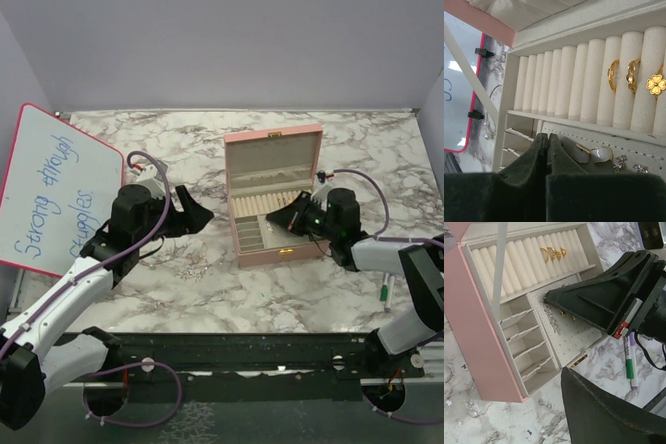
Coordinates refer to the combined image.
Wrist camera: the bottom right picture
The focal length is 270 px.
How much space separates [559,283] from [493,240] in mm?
112

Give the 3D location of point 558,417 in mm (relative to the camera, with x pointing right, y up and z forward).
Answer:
(4, -132, 421)

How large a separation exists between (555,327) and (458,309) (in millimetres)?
116

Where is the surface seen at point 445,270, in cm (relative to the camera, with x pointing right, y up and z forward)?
(-11.6, 6.7, 27.3)

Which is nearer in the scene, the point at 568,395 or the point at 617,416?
the point at 617,416

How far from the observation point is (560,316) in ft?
1.121

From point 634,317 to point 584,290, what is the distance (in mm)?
62

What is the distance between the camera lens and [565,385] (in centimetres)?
13.9

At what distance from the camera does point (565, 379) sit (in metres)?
0.142

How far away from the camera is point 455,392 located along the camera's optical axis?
0.984ft

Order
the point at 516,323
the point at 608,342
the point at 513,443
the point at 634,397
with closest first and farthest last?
the point at 516,323
the point at 513,443
the point at 608,342
the point at 634,397

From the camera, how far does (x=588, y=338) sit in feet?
1.229

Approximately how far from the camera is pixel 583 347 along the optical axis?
360mm

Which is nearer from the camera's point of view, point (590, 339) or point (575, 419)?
point (575, 419)

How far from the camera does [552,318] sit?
33.0 centimetres

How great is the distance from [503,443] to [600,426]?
0.928ft

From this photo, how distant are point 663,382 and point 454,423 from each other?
574mm

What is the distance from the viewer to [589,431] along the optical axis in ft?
0.336

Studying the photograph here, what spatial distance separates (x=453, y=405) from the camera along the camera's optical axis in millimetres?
295

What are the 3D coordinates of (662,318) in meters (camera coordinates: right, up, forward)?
(0.120, 0.016, 0.331)

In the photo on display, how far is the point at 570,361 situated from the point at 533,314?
0.246 ft

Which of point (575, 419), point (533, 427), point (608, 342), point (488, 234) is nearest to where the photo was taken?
point (575, 419)

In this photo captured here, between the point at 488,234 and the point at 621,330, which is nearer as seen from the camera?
the point at 488,234
